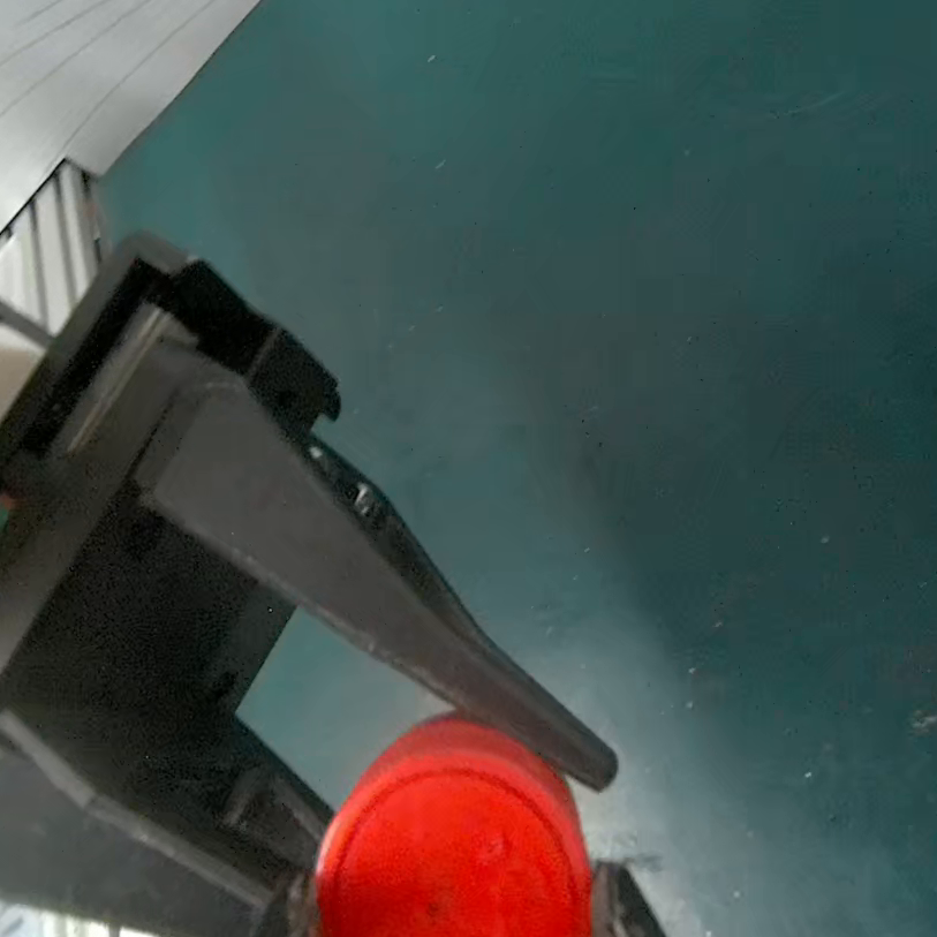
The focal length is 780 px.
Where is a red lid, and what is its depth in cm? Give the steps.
Location: (456, 870)
Endpoints: (318, 895), (589, 895)
Apparent size = 589 - 318 = 271 px
True size ≈ 3.0 cm
Distance from the camera = focal length × true size / apparent size = 780 × 3.0 / 271 = 8.6 cm
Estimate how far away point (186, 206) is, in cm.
47.5
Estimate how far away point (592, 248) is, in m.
0.30
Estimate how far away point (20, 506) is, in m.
0.12
